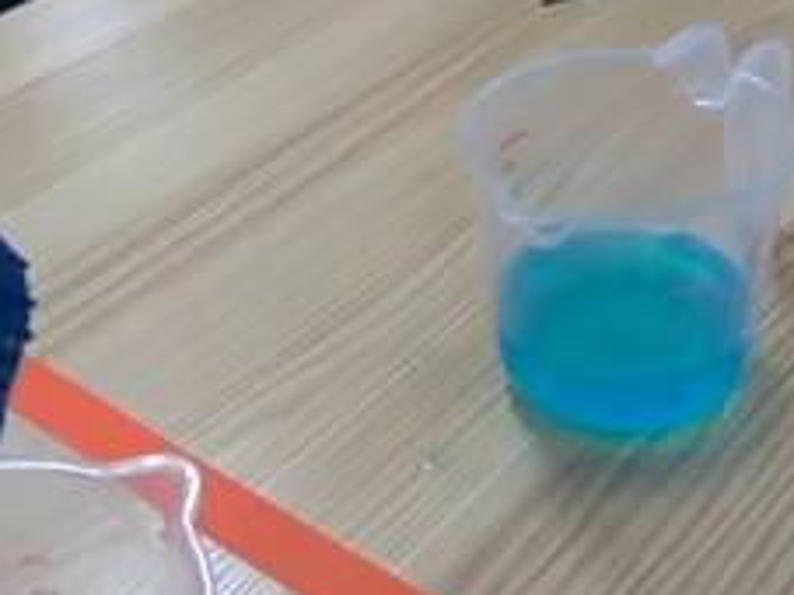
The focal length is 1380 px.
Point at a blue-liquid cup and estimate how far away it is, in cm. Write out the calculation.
Pixel: (634, 169)
Edge pixels: (617, 51), (686, 423)
Size in pixels = √((686 − 617)² + (423 − 51)²) = 378 px
True size ≈ 11.2 cm
Distance from the camera = focal length × true size / size in pixels = 1380 × 11.2 / 378 = 40.9 cm
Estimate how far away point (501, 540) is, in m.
0.368
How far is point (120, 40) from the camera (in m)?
0.647
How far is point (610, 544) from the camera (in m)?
0.364
